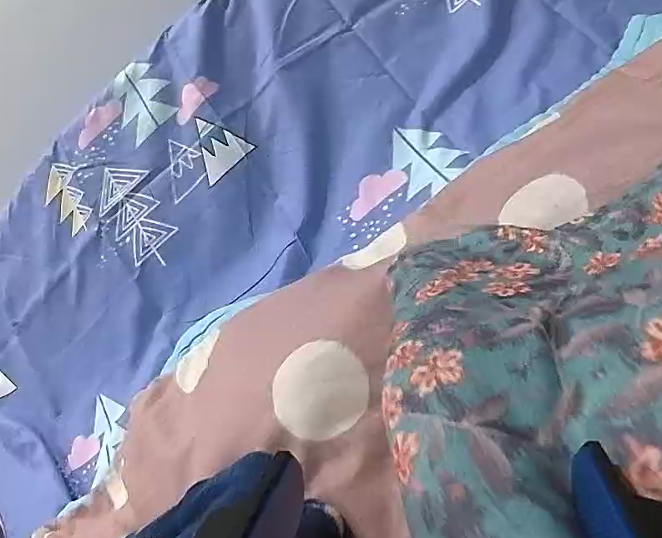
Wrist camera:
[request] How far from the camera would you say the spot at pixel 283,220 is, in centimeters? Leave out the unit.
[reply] 72.6
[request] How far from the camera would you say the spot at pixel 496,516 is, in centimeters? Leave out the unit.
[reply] 9.0
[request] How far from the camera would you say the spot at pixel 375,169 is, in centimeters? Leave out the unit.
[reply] 70.8
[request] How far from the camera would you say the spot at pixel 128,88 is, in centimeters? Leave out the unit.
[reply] 77.5
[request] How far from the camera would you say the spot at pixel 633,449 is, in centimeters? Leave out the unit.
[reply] 8.9
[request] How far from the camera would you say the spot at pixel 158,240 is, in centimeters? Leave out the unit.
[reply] 74.9
